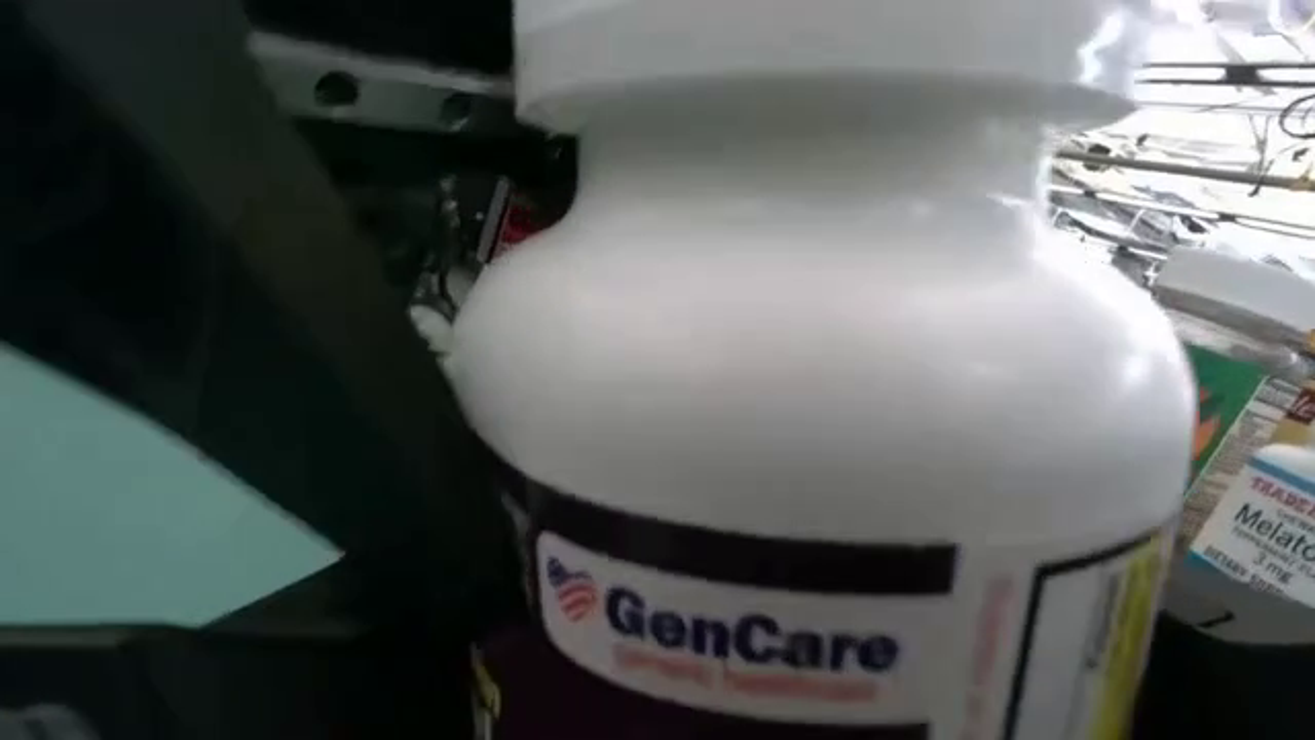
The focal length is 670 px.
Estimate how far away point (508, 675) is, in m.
0.064
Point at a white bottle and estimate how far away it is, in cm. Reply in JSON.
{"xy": [829, 399], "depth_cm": 5.0}
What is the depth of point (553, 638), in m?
0.061
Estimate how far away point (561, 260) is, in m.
0.062
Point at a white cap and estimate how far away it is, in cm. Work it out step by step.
Pixel: (600, 48)
Opposite edges: (518, 64), (1135, 64)
Apparent size = 1135 - 518 = 617 px
Real size ≈ 5.4 cm
Distance from the camera = focal length · real size / apparent size = 670 · 5.4 / 617 = 5.9 cm
